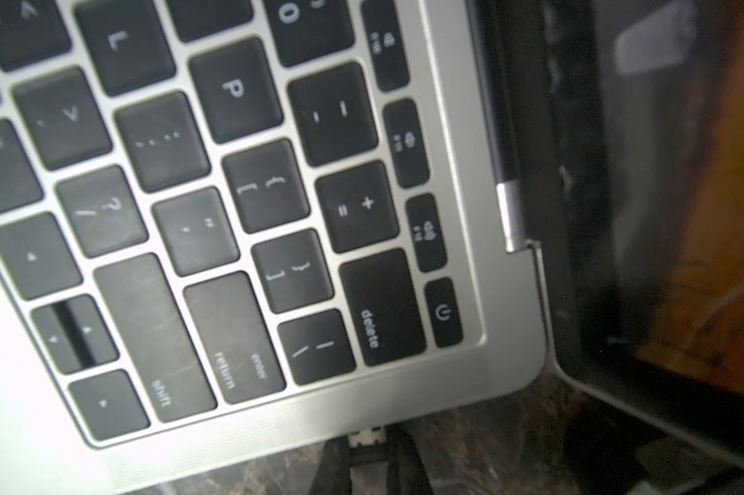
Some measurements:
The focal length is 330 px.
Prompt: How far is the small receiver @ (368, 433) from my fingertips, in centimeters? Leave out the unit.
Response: 0.7

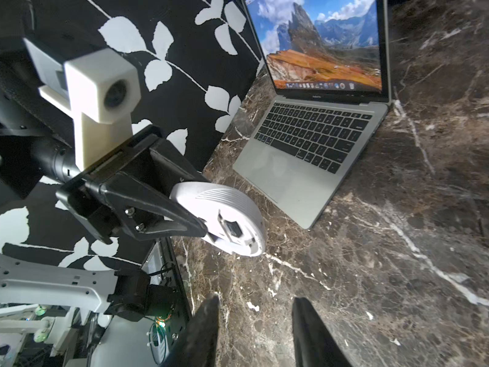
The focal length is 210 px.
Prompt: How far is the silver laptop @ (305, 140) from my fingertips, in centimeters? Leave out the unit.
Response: 34.8

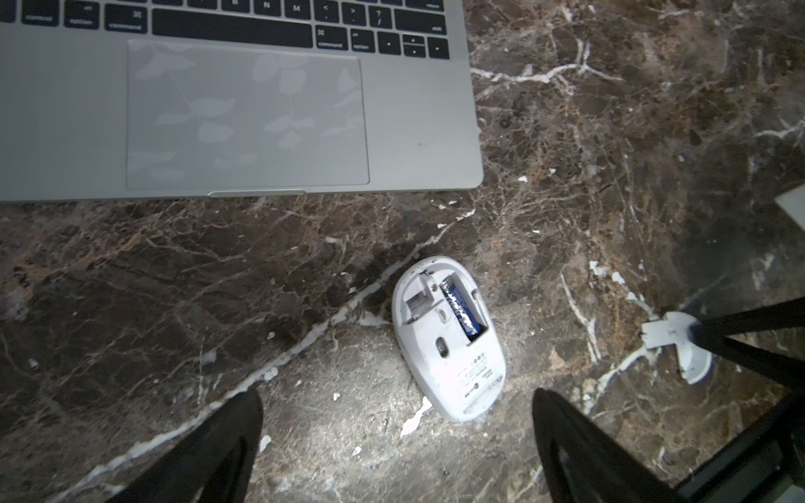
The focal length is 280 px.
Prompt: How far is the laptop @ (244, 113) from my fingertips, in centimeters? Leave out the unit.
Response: 17.9

